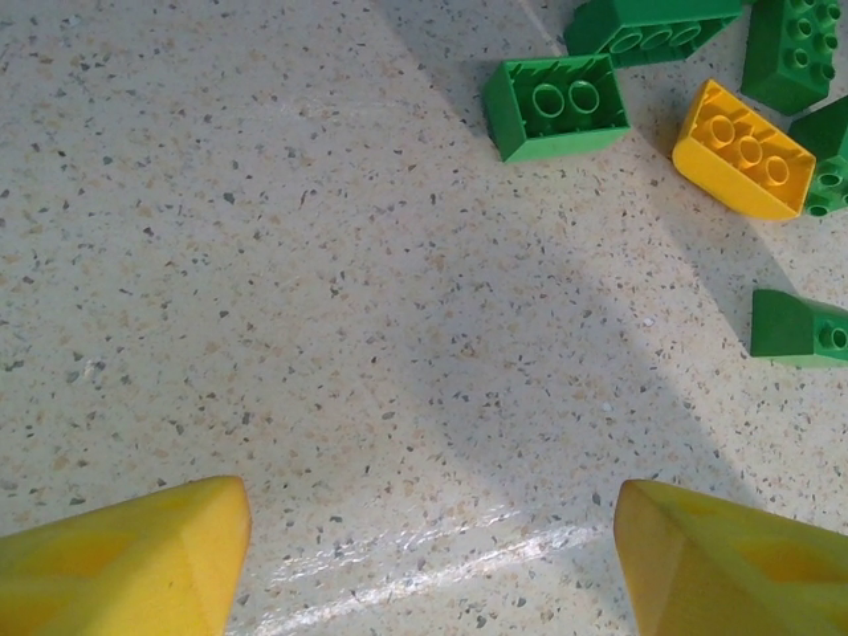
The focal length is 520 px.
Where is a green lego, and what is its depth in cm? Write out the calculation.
Location: (554, 106)
Opposite edges: (487, 116), (619, 94)
Apparent size = √((619 − 487)² + (116 − 94)²) = 134 px
Real size ≈ 5.2 cm
Distance from the camera = focal length × real size ÷ apparent size = 520 × 5.2 ÷ 134 = 20.2 cm
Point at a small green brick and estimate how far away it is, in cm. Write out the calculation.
Location: (819, 131)
Opposite edges: (818, 110), (818, 215)
Apparent size = 215 − 110 = 105 px
Real size ≈ 4.9 cm
Distance from the camera = focal length × real size ÷ apparent size = 520 × 4.9 ÷ 105 = 24.3 cm
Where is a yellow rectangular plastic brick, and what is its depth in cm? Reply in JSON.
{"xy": [732, 153], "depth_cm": 21.7}
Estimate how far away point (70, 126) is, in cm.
16.4
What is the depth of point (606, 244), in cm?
21.6
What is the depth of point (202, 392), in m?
0.166
